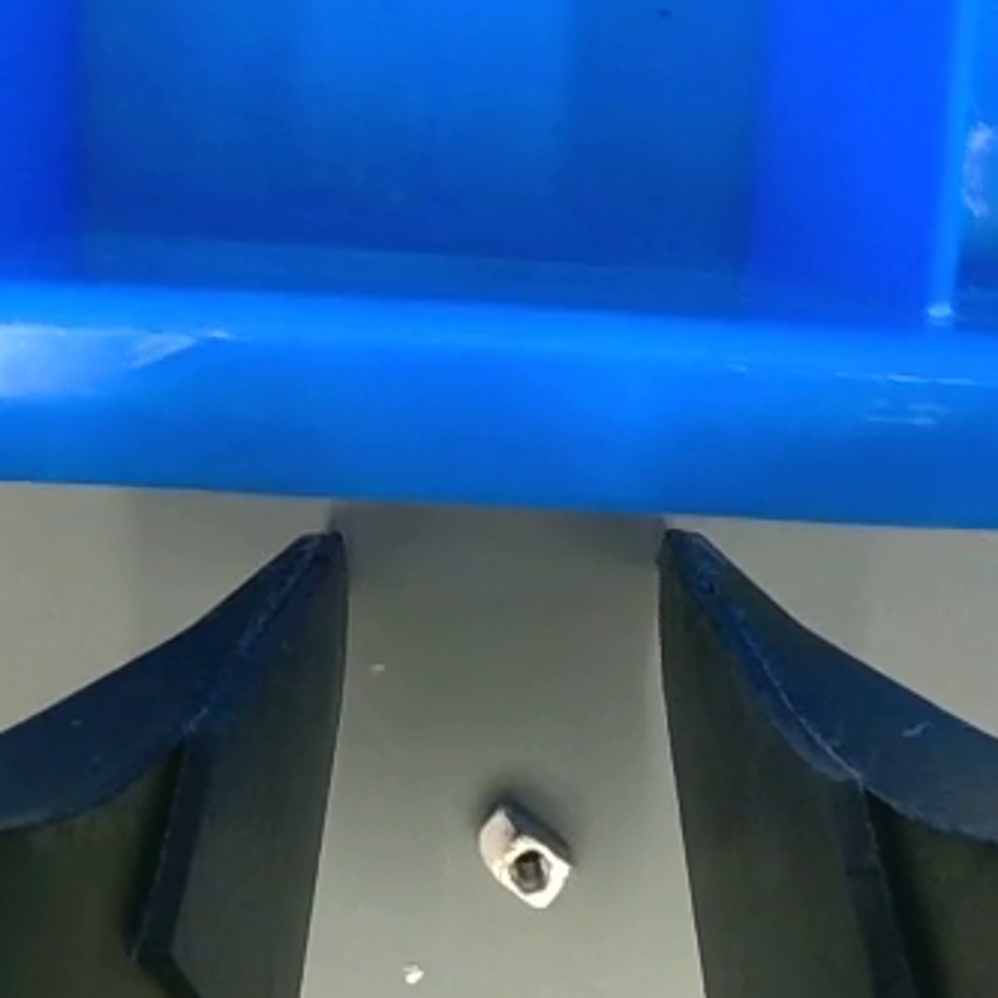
Which of the image's two halves, left or right, should you print if you want the part of the blue tray at <951, 154> in the print? Answer in JSON.
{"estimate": "right"}

Suppose the blue tray at <951, 154> and a cup placed at the exact middle of the image trade positions. Which way does the cup travel, right or left? Answer in JSON.
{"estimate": "right"}

